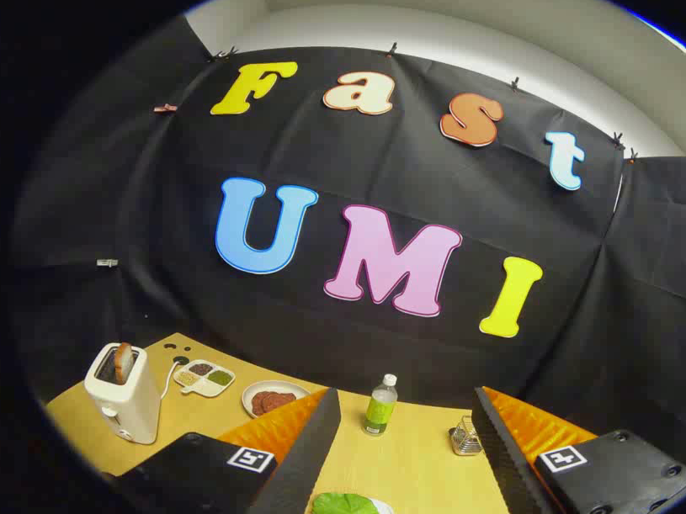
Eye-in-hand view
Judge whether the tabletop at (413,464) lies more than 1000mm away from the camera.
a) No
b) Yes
a
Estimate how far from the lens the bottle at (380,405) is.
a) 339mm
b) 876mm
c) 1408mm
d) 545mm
d
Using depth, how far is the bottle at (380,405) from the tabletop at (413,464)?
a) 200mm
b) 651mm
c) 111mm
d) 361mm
a
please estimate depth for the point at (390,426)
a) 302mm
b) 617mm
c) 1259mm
b
